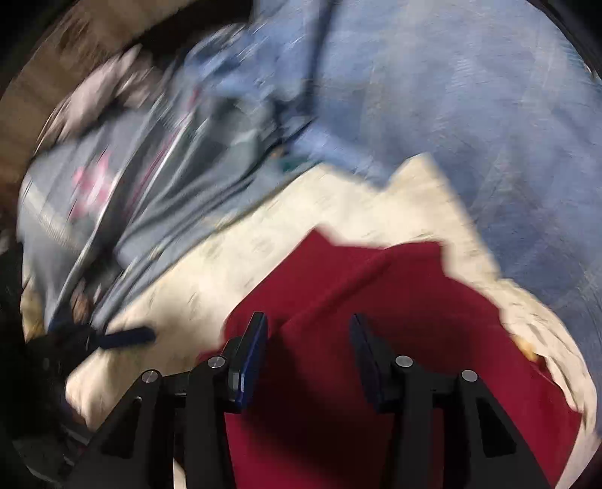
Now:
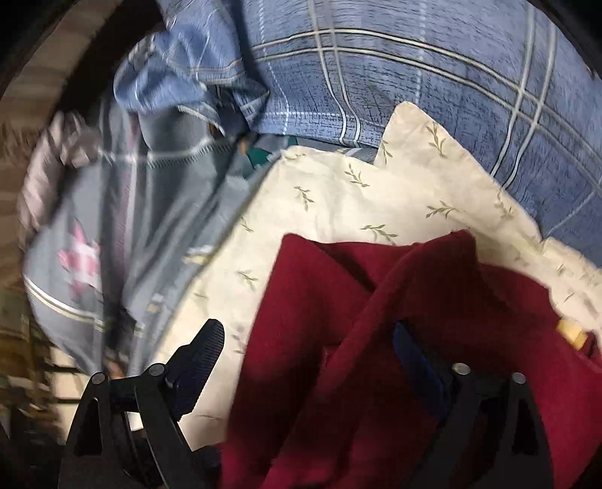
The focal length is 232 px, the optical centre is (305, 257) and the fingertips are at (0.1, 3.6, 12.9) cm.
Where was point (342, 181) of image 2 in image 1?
[354, 199]
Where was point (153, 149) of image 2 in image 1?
[202, 125]
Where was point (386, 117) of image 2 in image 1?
[399, 163]
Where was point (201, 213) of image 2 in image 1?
[225, 191]
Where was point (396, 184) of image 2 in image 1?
[395, 210]
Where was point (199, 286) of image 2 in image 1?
[208, 246]
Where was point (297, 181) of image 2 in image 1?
[318, 190]
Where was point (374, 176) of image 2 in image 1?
[379, 201]
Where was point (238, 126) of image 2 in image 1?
[274, 138]
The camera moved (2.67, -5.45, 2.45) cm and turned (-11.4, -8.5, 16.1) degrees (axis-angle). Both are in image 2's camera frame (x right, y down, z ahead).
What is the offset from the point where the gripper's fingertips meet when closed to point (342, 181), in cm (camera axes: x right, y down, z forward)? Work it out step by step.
Same point in image 1: (354, 199)
Lens distortion: small
With the camera's turn undone = (354, 199) rotated by (11.4, 8.5, -16.1) degrees = (369, 125)
Parallax in y = 125 - 181 = -56 px
Pixels from centre = 125 - 257 = -132 px
Depth = (focal length * move down - pixels from centre * move ahead) / parallax = (232 * (-5.45) - (-132) * 2.45) / (-56) = (-1264.4 - (-323.4)) / (-56) = -941 / (-56) = 16.8 cm
Right of the camera ~ 2.8 cm
Down from the camera ~ -5.8 cm
Offset = (right, down, depth) - fingertips = (2.8, -5.8, 16.8) - (0.1, 3.6, 12.9) = (2.7, -9.4, 3.9) cm
Between the fingers? no
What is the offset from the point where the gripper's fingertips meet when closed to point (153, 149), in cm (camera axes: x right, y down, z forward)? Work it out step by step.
Same point in image 1: (202, 125)
Lens distortion: too large to triangulate
Depth ~ 18.8 cm
Right of the camera ~ -16.2 cm
Down from the camera ~ -11.5 cm
Offset = (right, down, depth) - fingertips = (-16.2, -11.5, 18.8) - (0.1, 3.6, 12.9) = (-16.3, -15.1, 5.9) cm
Between the fingers? no
